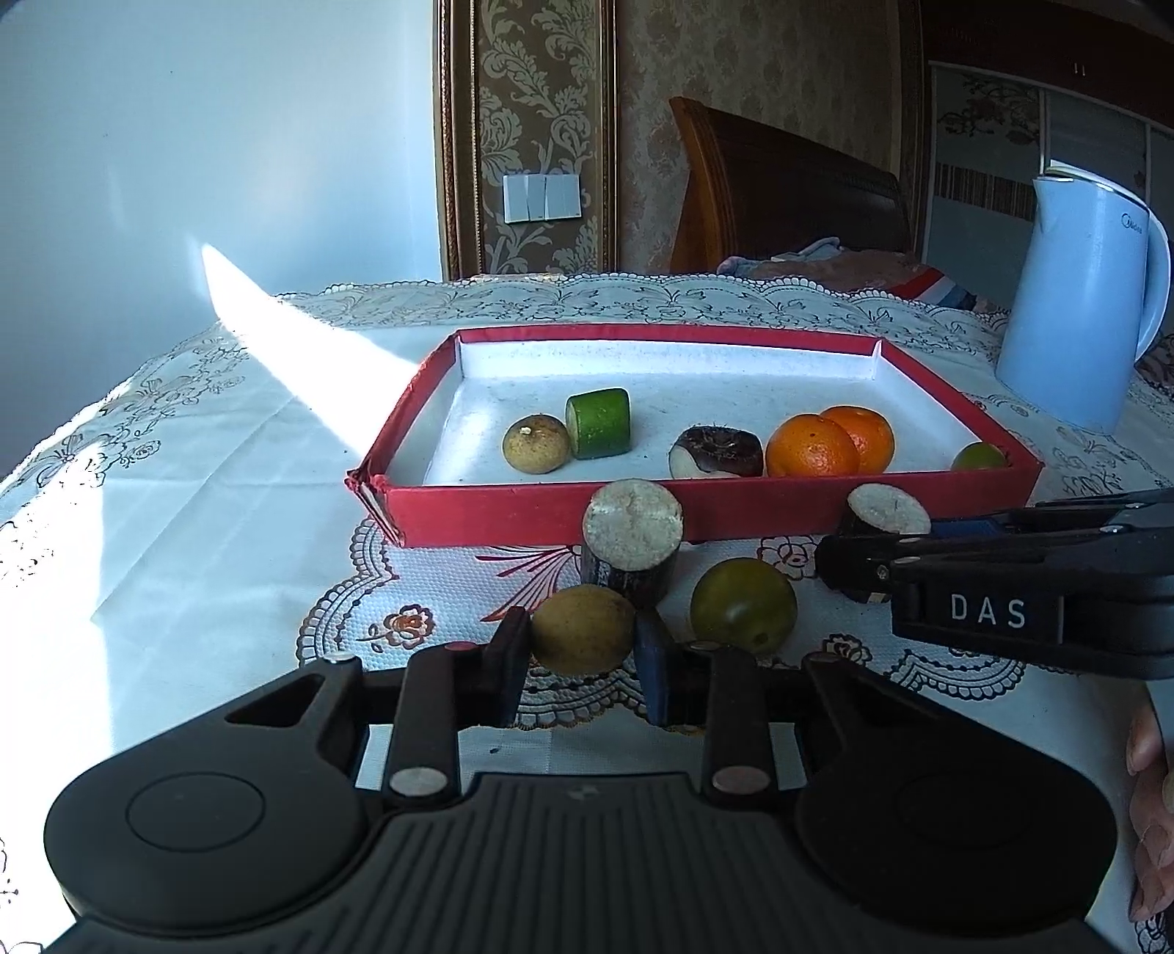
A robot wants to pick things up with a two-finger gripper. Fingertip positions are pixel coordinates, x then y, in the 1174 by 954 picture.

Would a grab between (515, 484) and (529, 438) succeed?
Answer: Yes

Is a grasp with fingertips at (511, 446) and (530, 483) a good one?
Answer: Yes

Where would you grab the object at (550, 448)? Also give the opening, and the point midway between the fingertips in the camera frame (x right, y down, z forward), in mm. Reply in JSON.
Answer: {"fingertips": [[499, 448], [570, 480]], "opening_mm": 46, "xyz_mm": [-22, -12, 254]}

